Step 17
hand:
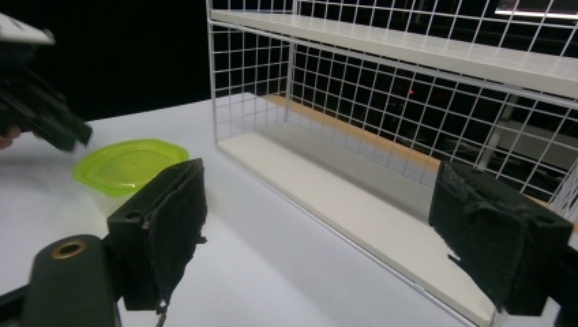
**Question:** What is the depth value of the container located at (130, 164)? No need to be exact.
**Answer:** Roughly 30 centimeters.

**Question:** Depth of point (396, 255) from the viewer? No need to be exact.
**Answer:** I'd estimate 29 centimeters.

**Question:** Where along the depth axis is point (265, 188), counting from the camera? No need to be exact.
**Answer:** Depth: 39 centimeters.

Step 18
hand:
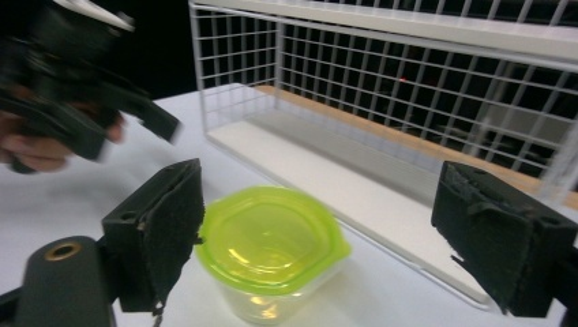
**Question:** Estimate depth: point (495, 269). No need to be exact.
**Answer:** About 7 centimeters.

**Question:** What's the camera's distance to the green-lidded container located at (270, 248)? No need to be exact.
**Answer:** About 21 centimeters.

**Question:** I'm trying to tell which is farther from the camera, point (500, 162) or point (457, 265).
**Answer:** Point (500, 162).

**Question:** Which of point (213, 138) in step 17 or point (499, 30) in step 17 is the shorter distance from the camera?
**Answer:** Point (499, 30) in step 17, I think.

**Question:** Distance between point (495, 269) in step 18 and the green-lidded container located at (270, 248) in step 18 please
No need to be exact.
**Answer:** I get 15 centimeters.

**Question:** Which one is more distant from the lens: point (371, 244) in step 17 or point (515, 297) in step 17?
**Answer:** Point (371, 244) in step 17 is deeper.

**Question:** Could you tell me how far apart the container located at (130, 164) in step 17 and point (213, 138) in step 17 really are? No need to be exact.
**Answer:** Around 21 centimeters.

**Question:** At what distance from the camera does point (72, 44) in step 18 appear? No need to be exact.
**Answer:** Roughly 25 centimeters from the viewpoint.

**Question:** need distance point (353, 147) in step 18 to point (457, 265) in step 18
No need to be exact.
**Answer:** It comes to 22 centimeters.

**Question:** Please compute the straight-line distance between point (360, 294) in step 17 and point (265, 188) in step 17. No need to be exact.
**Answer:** Approximately 18 centimeters.

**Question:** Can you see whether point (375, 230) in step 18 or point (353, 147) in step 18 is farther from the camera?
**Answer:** Point (353, 147) in step 18.

